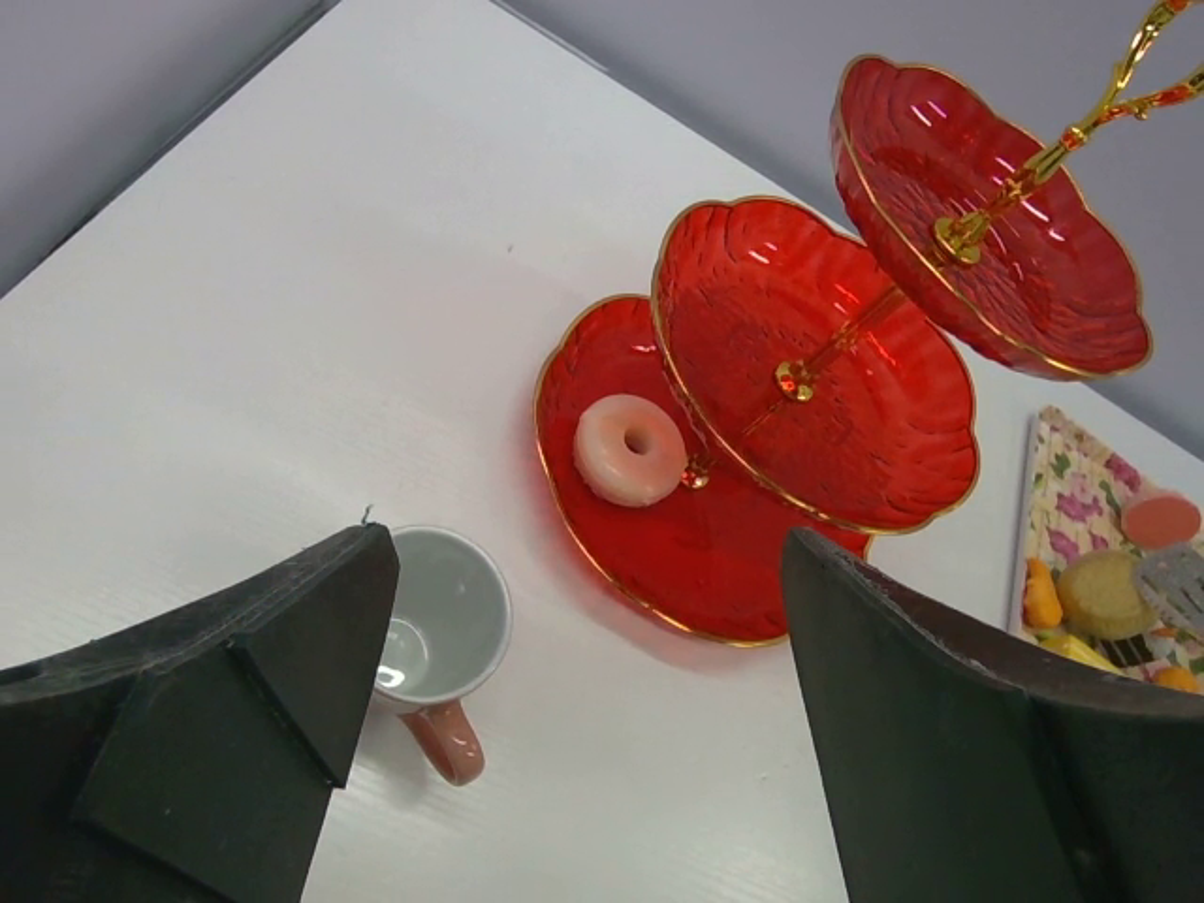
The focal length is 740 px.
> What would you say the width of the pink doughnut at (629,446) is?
About 2.7 inches
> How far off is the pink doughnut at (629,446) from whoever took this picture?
About 17.3 inches
